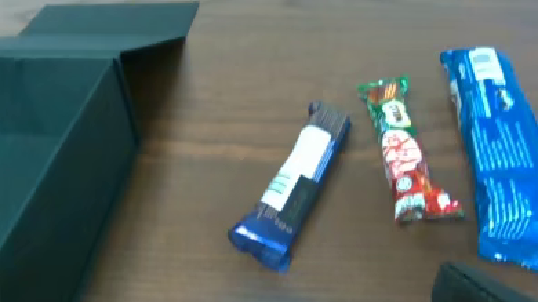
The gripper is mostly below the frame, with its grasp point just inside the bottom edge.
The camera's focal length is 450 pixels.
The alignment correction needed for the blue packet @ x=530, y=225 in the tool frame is 17 cm to the right and 7 cm down.
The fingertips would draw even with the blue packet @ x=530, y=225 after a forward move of 12 cm.
